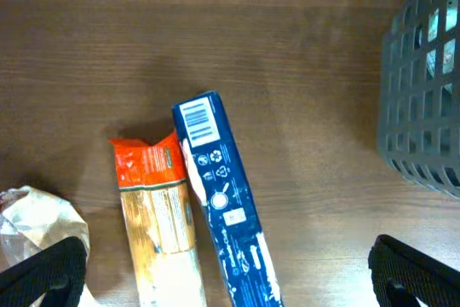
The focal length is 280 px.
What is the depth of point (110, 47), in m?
0.36
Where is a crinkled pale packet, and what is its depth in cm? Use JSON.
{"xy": [34, 218], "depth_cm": 31.4}
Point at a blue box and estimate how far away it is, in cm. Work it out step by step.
Location: (220, 183)
Opposite edges: (203, 212), (251, 196)
Span in the image = √((251 − 203)² + (212 − 196)²) = 51 px
Actual span ≈ 5.4 cm
Distance from the camera = focal length × actual span / span in the image = 280 × 5.4 / 51 = 29.6 cm
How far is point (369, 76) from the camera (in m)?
0.37
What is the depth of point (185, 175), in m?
0.34
